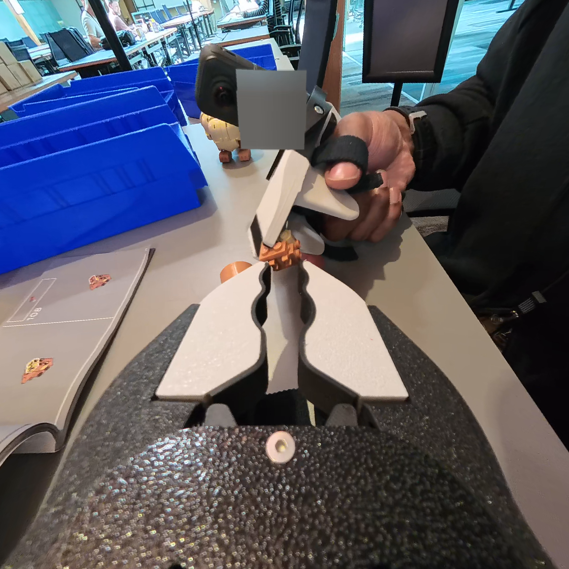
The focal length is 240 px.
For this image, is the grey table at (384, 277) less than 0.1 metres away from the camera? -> No.
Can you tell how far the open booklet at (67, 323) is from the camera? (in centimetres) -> 22.2 centimetres.
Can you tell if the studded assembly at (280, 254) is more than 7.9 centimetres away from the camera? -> Yes.
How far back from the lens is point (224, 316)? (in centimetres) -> 8.8 centimetres.
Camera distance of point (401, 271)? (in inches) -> 8.5 inches.
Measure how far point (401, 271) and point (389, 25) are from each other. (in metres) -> 0.833 metres.
